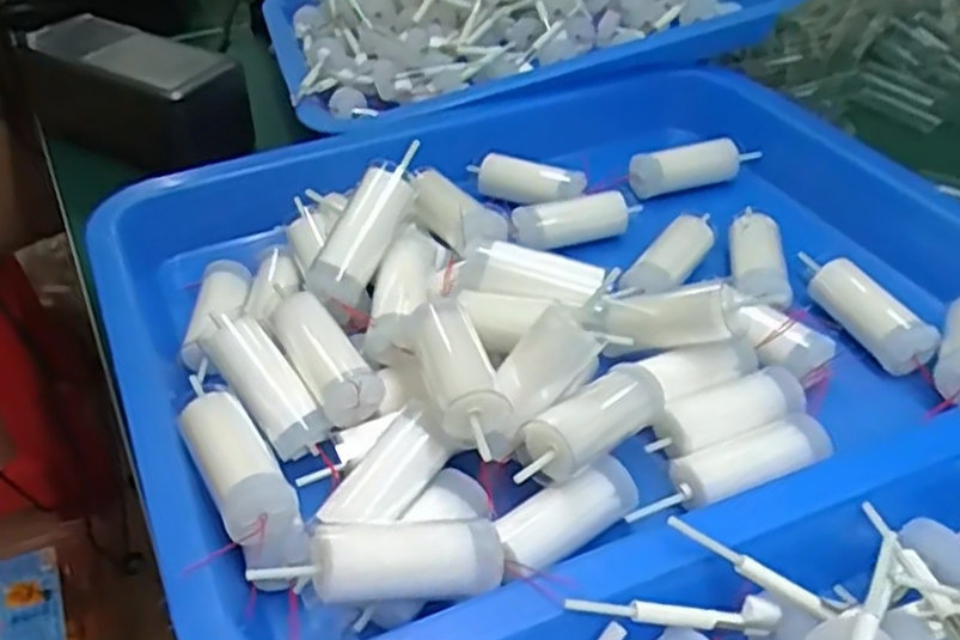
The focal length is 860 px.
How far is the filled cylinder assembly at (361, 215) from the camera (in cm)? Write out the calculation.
Edges: (419, 140), (326, 301)
Real span ≈ 6.7 cm
Apparent span = √((419 − 326)² + (301 − 140)²) = 186 px
Depth = focal length × real span ÷ apparent span = 860 × 6.7 ÷ 186 = 31.0 cm
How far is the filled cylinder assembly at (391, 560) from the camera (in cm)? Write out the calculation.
Edges: (245, 571), (505, 560)
Real span ≈ 6.7 cm
Apparent span = √((505 − 245)² + (571 − 560)²) = 260 px
Depth = focal length × real span ÷ apparent span = 860 × 6.7 ÷ 260 = 22.2 cm
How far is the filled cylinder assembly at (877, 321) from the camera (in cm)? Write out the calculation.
Edges: (798, 253), (931, 359)
Real span ≈ 6.5 cm
Apparent span = √((931 − 798)² + (359 − 253)²) = 170 px
Depth = focal length × real span ÷ apparent span = 860 × 6.5 ÷ 170 = 32.9 cm
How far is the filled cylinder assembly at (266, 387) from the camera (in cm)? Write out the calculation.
Edges: (217, 317), (313, 450)
Real span ≈ 5.4 cm
Apparent span = √((313 − 217)² + (450 − 317)²) = 164 px
Depth = focal length × real span ÷ apparent span = 860 × 5.4 ÷ 164 = 28.3 cm
